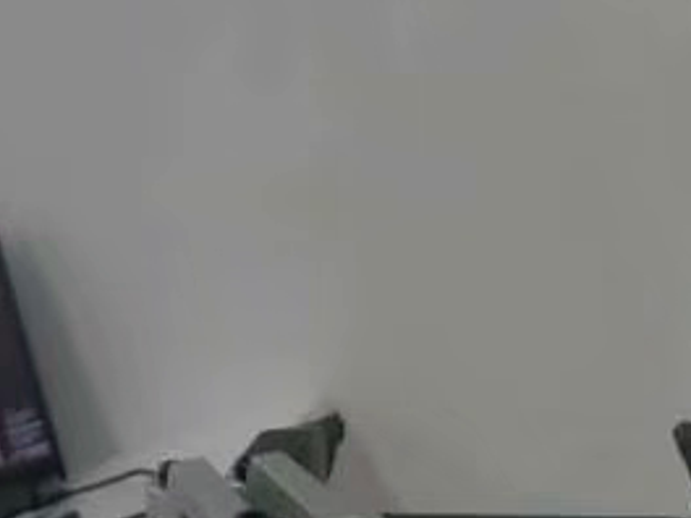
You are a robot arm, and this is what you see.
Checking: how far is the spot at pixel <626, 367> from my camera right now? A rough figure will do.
0.69 meters
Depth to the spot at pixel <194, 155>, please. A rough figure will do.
0.78 meters
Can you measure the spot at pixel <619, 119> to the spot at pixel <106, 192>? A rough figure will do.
0.46 meters
